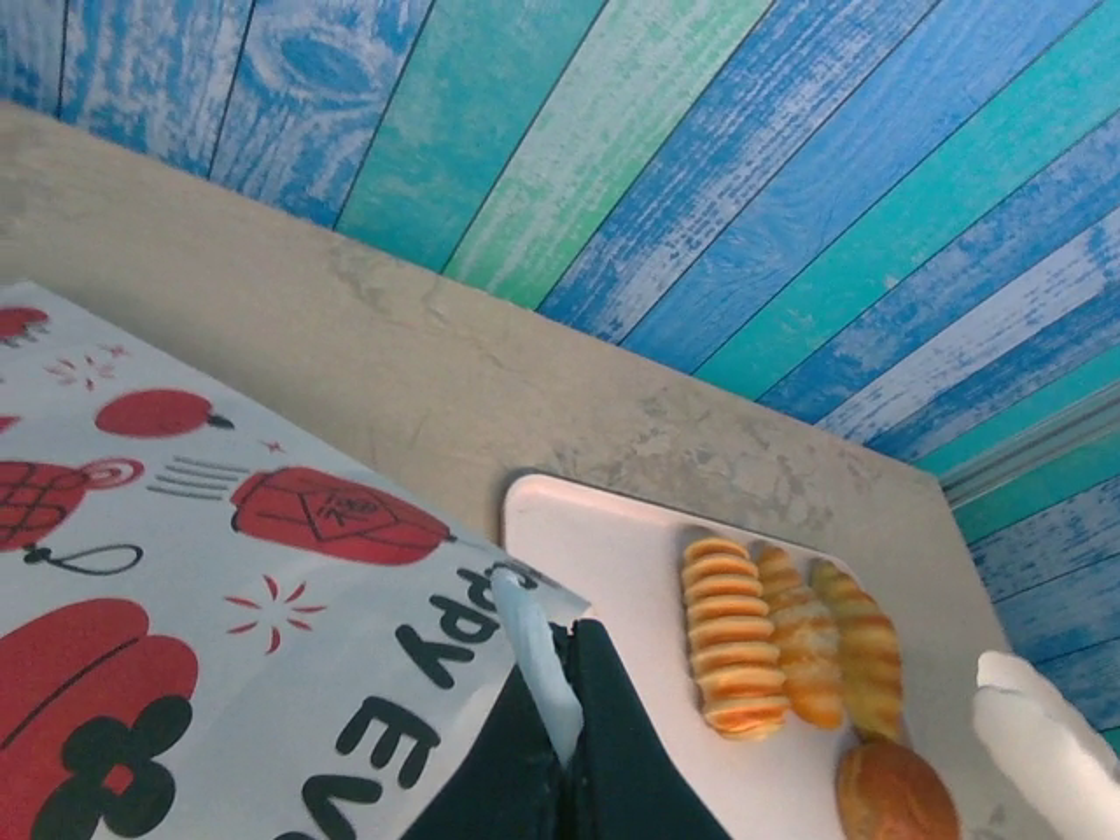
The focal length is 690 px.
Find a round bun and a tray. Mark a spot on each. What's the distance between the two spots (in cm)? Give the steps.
Round bun: pixel (893, 797), depth: about 46.9 cm
Tray: pixel (613, 546), depth: about 50.9 cm
Gap in the image plane: about 25.5 cm
Depth gap = 50.9 - 46.9 = 4.0 cm
Distance = sqrt(gap in the image plane^2 + depth gap^2) = sqrt(25.5^2 + 4.0^2) = 25.8 cm
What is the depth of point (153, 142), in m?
0.482
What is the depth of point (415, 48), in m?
0.449
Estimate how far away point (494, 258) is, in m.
0.587
